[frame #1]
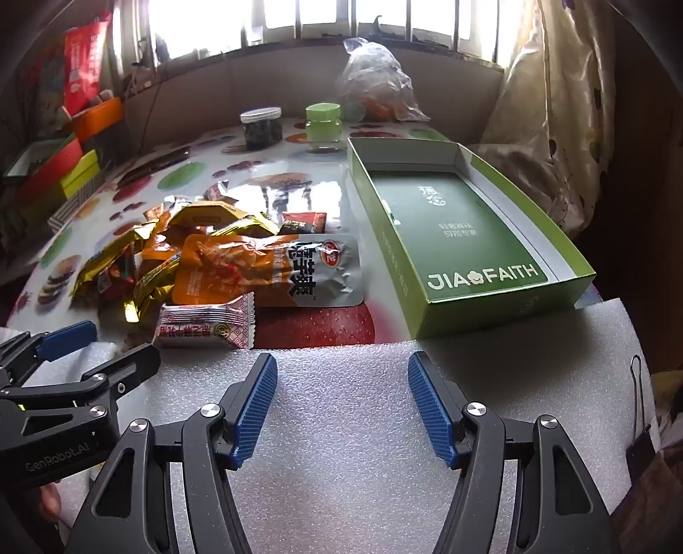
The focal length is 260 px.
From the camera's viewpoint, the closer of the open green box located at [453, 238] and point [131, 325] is point [131, 325].
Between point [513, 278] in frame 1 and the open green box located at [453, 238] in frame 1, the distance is 5.9 cm.
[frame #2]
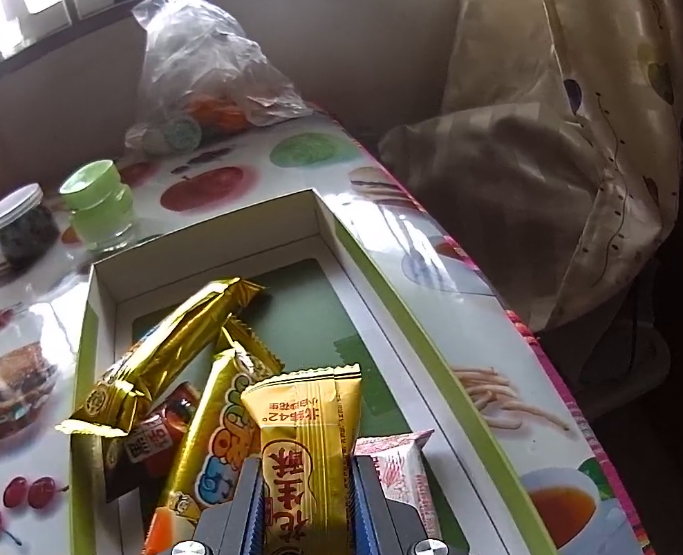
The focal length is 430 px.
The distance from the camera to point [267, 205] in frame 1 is 23.8 cm.
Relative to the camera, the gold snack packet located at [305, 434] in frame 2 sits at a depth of 10.9 cm.
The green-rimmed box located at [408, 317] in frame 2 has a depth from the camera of 17.0 cm.
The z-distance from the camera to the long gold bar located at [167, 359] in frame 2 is 16.5 cm.
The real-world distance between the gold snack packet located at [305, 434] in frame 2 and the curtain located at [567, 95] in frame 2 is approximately 50.4 cm.
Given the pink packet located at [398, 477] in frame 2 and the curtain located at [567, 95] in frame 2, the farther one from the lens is the curtain.
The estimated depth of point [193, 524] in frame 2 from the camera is 11.4 cm.
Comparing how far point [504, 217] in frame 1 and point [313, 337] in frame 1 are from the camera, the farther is point [504, 217] in frame 1.
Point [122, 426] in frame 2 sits 13.8 cm from the camera.
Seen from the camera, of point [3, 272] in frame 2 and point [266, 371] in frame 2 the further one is point [3, 272] in frame 2.
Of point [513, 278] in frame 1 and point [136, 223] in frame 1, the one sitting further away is point [136, 223] in frame 1.
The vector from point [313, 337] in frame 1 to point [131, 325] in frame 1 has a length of 13.8 cm.
